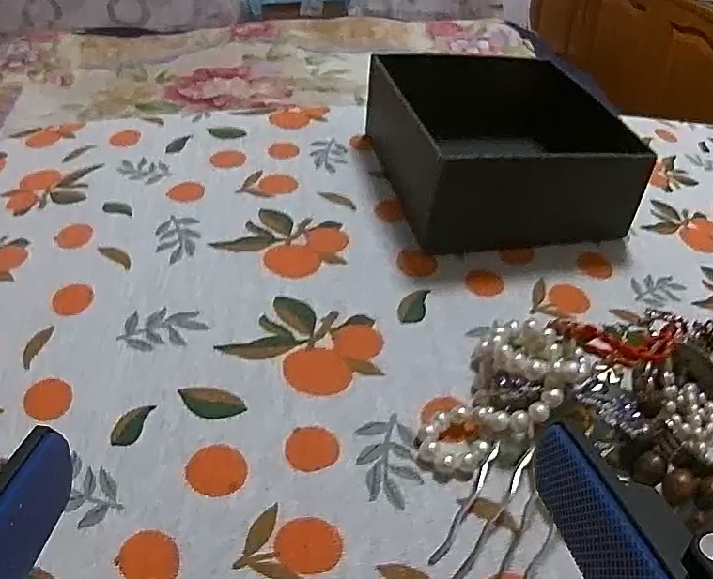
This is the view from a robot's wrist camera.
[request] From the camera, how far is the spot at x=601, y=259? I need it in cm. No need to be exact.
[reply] Approx. 29 centimetres
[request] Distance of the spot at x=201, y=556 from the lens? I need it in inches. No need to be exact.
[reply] Approx. 7 inches
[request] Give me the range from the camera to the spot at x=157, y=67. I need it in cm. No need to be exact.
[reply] Approx. 118 centimetres
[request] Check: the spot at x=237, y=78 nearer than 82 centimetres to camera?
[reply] No
